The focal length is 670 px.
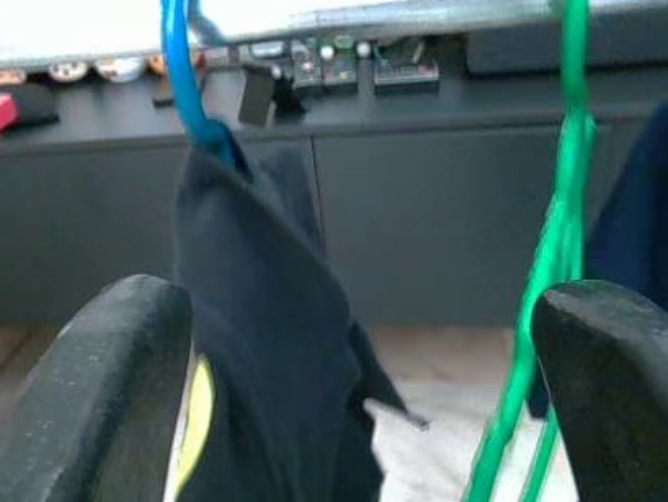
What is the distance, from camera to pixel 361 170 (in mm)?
906

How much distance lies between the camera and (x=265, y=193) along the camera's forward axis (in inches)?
8.98

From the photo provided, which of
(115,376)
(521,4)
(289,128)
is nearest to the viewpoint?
(115,376)

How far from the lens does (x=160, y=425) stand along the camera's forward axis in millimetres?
79

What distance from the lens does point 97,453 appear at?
0.060m

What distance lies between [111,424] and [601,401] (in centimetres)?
5.7

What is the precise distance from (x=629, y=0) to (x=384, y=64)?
31.65 inches

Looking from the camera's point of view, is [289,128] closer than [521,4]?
No

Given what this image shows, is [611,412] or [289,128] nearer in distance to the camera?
[611,412]

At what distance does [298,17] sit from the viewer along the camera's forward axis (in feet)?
0.681

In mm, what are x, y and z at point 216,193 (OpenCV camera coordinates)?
(-39, -19, 221)

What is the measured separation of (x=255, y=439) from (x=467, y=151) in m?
0.726

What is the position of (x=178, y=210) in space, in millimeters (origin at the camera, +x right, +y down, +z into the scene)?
(-53, -14, 227)

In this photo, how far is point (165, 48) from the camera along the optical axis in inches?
7.86

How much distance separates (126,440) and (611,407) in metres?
0.055

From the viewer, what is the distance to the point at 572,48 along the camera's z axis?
7.48 inches

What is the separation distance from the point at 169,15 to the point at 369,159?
70.4 centimetres

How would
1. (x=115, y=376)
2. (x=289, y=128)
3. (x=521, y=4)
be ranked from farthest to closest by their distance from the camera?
(x=289, y=128), (x=521, y=4), (x=115, y=376)

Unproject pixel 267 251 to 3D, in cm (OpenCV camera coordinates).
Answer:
(-2.2, 0.0, 22.2)

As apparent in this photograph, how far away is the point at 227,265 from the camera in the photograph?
21.4 centimetres

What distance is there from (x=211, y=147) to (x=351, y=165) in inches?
27.22

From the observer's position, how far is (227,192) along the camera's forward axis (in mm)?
221

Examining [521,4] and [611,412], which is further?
[521,4]
